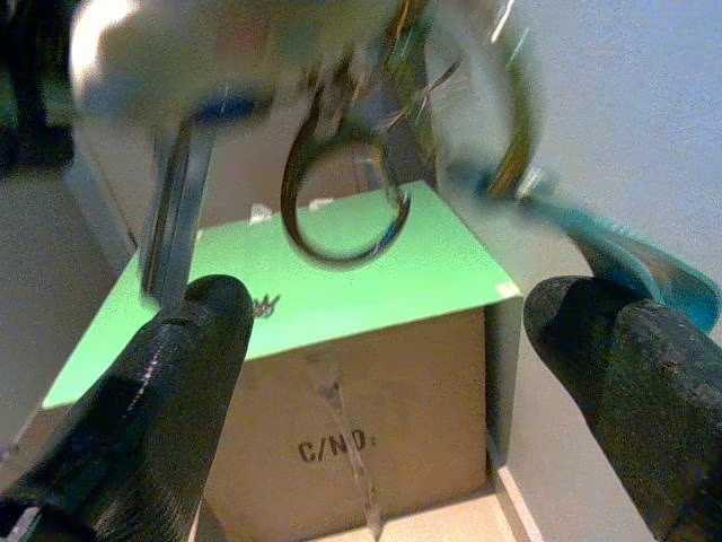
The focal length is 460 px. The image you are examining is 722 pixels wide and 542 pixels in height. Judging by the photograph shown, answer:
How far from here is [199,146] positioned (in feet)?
0.26

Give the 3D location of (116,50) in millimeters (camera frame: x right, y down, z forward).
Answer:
(-33, -30, 62)

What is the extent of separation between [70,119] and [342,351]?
22.66 inches

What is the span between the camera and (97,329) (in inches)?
28.53

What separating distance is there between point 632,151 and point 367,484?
711mm

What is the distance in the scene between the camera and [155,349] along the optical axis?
70 millimetres

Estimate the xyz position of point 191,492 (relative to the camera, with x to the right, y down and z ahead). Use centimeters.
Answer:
(-2.6, 3.5, 7.0)

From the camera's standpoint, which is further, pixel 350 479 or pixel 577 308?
pixel 350 479

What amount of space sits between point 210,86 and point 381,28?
29 mm

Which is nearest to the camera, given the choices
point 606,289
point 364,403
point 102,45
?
point 102,45

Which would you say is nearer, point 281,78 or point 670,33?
point 281,78

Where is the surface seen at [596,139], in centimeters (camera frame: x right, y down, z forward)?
(18.5, -9.8, 35.0)

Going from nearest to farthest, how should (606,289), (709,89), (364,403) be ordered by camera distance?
(606,289)
(709,89)
(364,403)

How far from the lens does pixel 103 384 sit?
63mm

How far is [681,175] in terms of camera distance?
10.73 inches

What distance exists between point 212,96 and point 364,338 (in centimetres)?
54.3

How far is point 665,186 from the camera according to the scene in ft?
0.94

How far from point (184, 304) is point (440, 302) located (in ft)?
1.80

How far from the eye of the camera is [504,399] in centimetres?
74.0

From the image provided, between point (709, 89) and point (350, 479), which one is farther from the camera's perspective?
point (350, 479)

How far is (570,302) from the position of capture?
0.284 feet

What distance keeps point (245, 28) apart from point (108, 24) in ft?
0.06

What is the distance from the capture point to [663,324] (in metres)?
0.07
